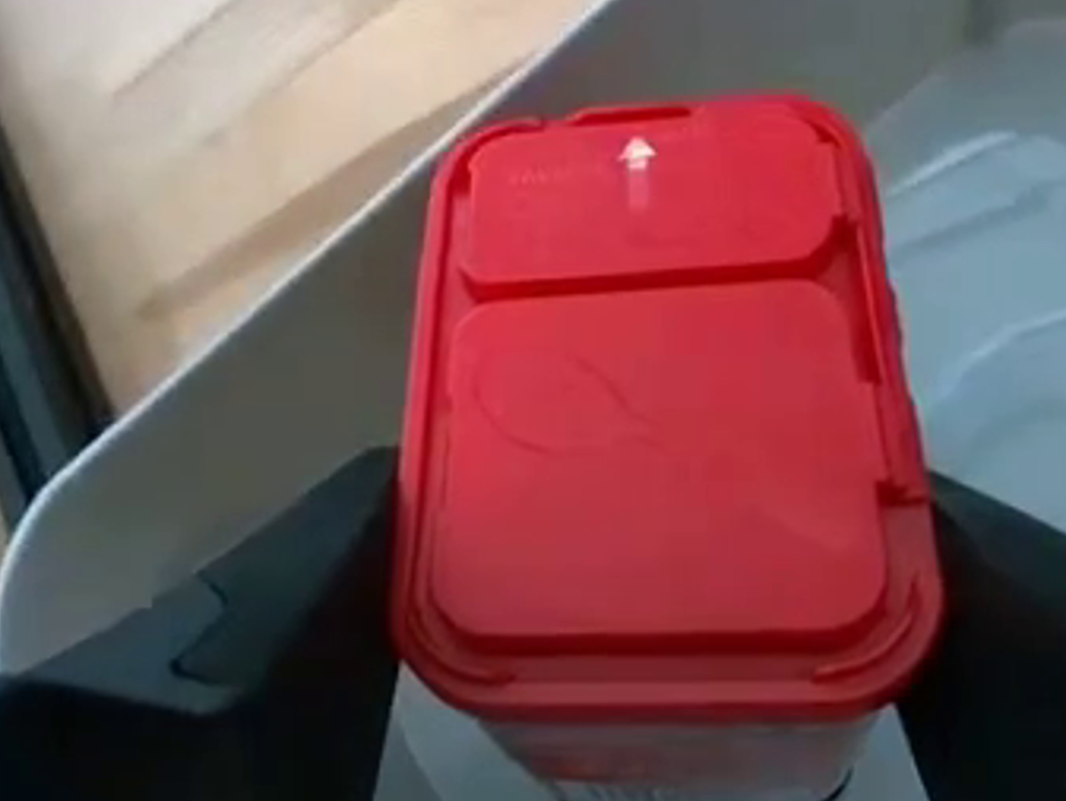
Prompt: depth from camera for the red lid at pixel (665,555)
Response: It's 89 millimeters away.

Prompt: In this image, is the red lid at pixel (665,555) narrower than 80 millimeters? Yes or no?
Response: yes

